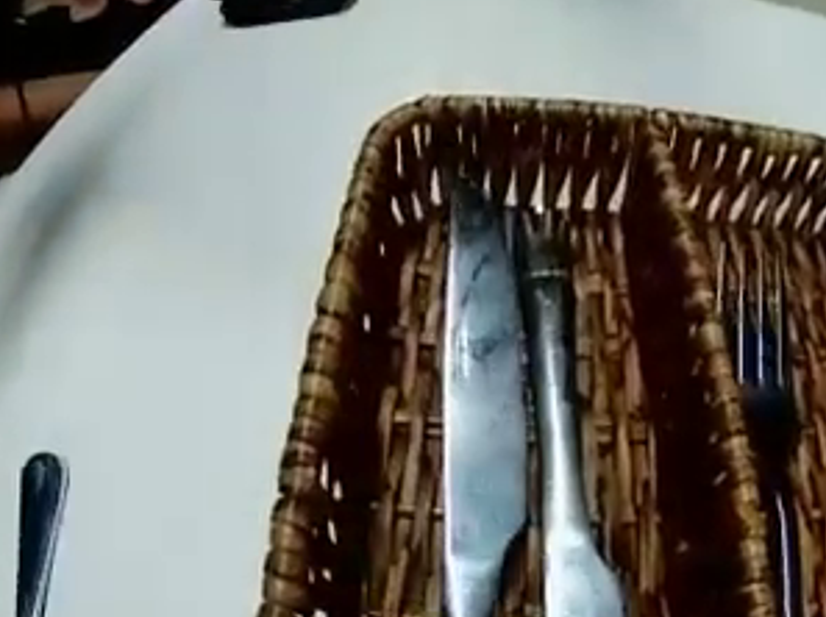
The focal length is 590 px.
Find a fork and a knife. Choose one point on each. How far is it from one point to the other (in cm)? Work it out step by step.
Fork: at (755, 318), depth ≈ 17.3 cm
Knife: at (485, 337), depth ≈ 15.4 cm
Difference across the image ≈ 9.0 cm
Depth difference = 17.3 - 15.4 = 1.9 cm
Total distance = √(difference across the image² + depth difference²) = √(9.0² + 1.9²) = 9.2 cm
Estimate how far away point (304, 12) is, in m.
0.333
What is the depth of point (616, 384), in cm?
16.2
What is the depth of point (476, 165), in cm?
18.1
